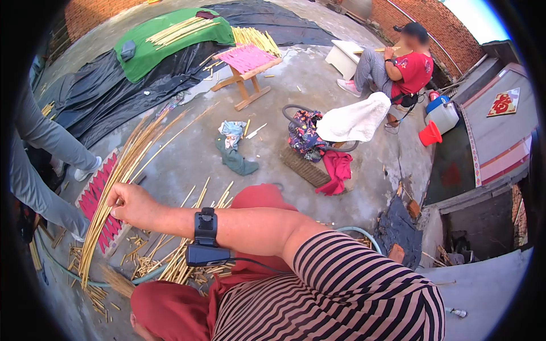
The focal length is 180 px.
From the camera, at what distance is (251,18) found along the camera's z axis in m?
1.55

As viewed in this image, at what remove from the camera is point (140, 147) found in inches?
16.35

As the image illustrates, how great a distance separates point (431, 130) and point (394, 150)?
859 mm

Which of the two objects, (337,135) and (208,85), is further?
(208,85)

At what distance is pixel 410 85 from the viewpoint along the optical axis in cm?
89.0

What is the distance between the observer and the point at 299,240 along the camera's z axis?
0.25 meters

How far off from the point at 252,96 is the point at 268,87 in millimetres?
150

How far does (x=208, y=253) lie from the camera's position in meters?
0.23

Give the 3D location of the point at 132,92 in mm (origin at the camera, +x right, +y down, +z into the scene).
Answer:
(-940, -501, 752)

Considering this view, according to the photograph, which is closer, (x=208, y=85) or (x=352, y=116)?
(x=352, y=116)

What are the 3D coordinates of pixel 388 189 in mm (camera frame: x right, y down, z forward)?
(828, 140, 1104)

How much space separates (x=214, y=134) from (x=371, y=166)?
41.32 inches

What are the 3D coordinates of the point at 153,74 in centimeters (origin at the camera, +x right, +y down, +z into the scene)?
(-79.9, -62.2, 79.2)

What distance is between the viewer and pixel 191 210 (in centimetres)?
24.8

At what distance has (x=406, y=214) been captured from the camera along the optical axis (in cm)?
107.8

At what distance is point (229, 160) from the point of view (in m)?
0.79

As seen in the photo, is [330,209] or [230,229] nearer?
[230,229]

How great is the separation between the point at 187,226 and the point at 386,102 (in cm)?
62.5

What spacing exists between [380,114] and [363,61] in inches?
35.69

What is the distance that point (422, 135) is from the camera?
5.298 ft

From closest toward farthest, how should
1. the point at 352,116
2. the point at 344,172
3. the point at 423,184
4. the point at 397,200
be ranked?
the point at 352,116 → the point at 344,172 → the point at 397,200 → the point at 423,184

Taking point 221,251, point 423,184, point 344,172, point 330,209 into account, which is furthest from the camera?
point 423,184

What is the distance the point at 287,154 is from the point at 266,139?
200mm
